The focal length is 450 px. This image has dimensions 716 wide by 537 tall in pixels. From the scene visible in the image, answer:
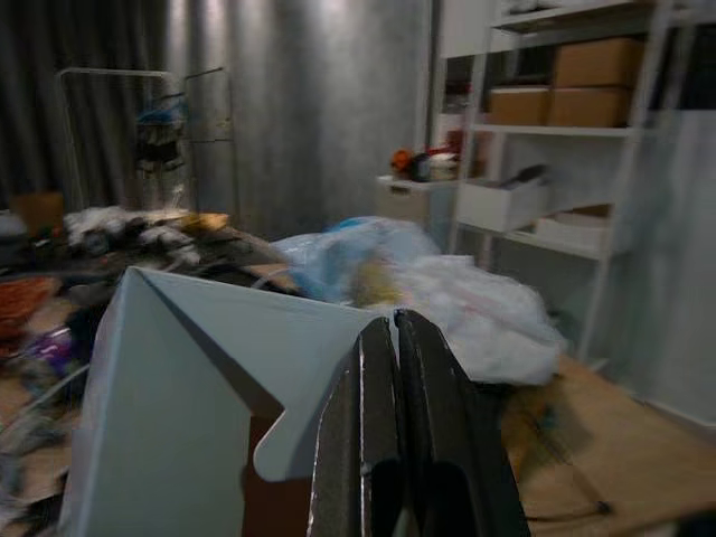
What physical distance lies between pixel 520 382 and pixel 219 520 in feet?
1.050

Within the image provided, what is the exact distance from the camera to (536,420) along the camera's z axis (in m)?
0.415

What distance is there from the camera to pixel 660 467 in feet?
1.273

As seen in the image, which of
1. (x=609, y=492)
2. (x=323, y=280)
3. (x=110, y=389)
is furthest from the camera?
(x=323, y=280)

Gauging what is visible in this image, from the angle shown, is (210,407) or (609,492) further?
(609,492)

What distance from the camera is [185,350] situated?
103mm

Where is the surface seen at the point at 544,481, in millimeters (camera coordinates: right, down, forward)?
(148, 172, 360)

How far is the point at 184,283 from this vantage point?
0.106m

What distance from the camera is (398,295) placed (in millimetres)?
435

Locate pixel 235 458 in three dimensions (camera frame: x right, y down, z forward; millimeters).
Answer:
(-27, 43, 102)

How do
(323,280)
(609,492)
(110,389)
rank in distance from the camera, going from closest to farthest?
(110,389) < (609,492) < (323,280)

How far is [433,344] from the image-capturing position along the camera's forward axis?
0.090m

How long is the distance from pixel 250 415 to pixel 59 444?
1.316 ft

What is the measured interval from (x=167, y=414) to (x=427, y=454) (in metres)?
0.061

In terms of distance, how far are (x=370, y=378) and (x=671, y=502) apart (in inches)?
15.59

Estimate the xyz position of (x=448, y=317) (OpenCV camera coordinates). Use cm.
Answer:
(8.3, 4.9, 41.7)

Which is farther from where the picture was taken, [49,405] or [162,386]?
[49,405]

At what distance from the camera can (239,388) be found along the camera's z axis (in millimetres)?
104

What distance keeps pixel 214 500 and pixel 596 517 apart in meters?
0.343

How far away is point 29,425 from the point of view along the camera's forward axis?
417 mm

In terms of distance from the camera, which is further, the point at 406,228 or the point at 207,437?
the point at 406,228

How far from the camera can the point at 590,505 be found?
347 millimetres
